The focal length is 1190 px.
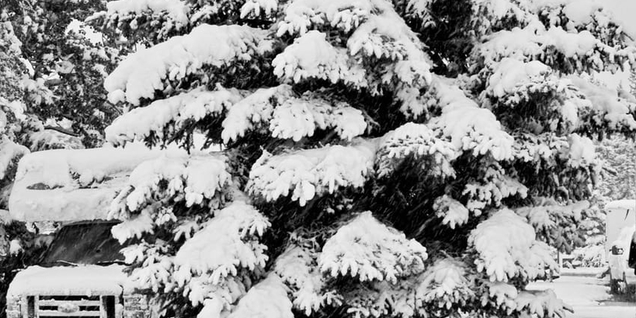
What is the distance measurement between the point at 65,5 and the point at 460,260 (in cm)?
1574

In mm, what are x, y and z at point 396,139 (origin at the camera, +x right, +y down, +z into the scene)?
(633, -154, 9542)

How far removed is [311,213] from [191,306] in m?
1.31

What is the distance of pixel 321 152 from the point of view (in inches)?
388

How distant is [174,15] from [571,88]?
3.54m

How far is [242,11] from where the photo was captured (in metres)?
10.1

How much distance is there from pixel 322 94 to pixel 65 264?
22.0 ft

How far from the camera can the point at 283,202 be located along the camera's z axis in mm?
10429

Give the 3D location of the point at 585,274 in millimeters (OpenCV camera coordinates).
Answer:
(11329, 4884, 50217)

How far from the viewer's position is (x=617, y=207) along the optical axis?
4196cm

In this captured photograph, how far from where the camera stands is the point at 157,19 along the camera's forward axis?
10728mm

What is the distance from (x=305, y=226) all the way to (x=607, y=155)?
63102mm

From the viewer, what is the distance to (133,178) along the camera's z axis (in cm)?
1014

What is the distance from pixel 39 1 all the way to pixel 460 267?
15.8 meters

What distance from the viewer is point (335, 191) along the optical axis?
9859 mm

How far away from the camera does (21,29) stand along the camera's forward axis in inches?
850

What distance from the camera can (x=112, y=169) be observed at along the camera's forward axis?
16339mm

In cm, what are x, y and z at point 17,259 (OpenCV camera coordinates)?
(-482, 161, 1922)
